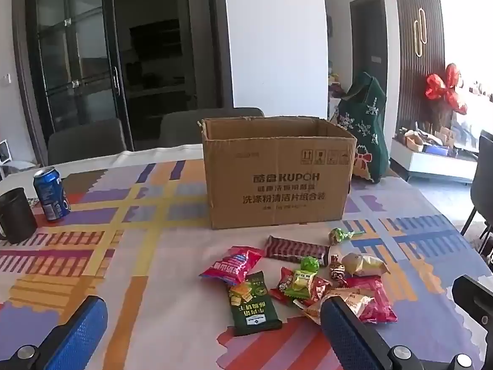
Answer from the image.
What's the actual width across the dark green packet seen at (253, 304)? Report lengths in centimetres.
4.6 centimetres
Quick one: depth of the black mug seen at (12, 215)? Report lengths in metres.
0.407 metres
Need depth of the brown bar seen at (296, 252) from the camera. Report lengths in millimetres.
345 millimetres
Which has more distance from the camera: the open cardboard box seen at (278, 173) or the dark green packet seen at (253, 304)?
the open cardboard box
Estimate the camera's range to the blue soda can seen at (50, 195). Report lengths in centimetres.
45.3 centimetres
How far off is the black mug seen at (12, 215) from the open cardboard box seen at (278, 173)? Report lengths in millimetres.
503 millimetres
